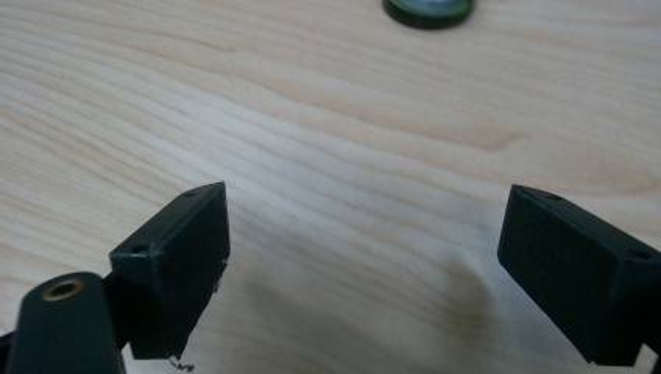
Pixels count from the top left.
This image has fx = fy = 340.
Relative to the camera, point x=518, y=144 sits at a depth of 134 mm.
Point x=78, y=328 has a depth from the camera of 50 mm.
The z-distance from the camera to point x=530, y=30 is 168 mm.
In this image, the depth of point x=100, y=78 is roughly 157 mm.
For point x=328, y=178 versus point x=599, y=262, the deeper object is point x=328, y=178.
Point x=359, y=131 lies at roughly 139 mm from the camera.
